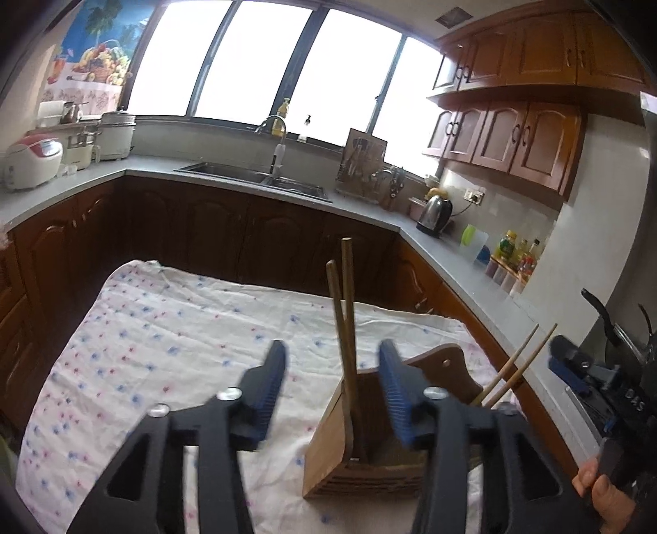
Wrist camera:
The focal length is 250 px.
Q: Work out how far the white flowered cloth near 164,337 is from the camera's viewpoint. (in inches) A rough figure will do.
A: 12 inches
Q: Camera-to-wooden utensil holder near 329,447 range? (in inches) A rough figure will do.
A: 6 inches
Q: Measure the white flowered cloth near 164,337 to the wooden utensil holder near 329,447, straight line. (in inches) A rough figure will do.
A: 11 inches
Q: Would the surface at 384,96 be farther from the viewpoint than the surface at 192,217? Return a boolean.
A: True
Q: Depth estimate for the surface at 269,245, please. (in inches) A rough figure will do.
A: 46 inches
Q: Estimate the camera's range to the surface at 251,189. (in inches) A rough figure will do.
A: 40 inches
